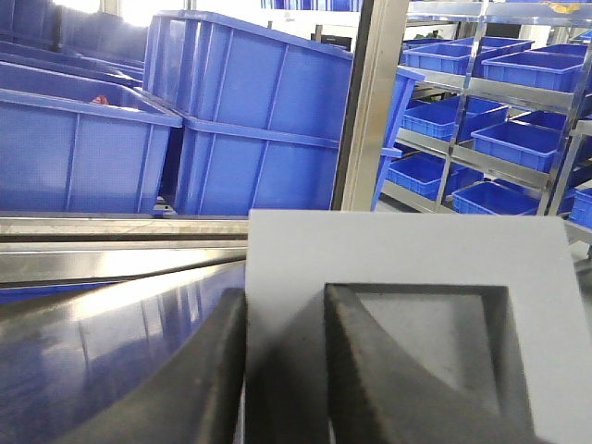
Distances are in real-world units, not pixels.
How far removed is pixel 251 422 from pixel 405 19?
2.351ft

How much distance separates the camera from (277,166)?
0.825m

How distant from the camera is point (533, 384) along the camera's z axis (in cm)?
11.2

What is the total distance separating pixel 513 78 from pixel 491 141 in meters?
0.365

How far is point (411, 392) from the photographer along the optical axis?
0.237ft

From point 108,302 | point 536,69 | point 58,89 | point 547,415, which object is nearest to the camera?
point 547,415

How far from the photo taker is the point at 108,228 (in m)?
0.638

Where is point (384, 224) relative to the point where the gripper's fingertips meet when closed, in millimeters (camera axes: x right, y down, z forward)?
(26, -24, 4)

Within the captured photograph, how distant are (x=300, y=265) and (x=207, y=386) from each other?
51 millimetres

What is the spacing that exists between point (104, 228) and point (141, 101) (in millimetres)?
277

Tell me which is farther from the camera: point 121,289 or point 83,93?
point 83,93

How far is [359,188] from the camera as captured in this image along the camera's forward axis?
32.12 inches

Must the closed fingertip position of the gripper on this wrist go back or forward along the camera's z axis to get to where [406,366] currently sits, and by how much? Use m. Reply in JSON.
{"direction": "back", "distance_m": 0.040}

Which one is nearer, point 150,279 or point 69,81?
point 150,279

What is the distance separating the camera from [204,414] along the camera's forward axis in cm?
6.5

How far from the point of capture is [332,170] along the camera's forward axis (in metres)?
0.883

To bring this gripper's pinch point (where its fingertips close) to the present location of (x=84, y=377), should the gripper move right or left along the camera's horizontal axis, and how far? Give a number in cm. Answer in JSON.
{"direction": "left", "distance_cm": 20.1}

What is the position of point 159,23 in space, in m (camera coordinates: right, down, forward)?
(-0.244, -0.342, 0.877)

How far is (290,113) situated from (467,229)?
0.693 m

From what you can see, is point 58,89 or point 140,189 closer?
point 140,189

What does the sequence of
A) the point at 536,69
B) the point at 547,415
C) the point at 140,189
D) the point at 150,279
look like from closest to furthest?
the point at 547,415
the point at 150,279
the point at 140,189
the point at 536,69

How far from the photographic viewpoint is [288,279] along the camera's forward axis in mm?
118

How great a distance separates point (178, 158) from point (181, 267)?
18.9 cm

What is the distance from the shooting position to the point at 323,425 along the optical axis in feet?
0.352

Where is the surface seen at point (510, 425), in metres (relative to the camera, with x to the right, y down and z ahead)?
(0.031, 0.031, 0.064)

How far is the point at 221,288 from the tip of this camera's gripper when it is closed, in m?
0.537

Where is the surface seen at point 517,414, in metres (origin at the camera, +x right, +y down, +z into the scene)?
(0.056, 0.052, 0.113)
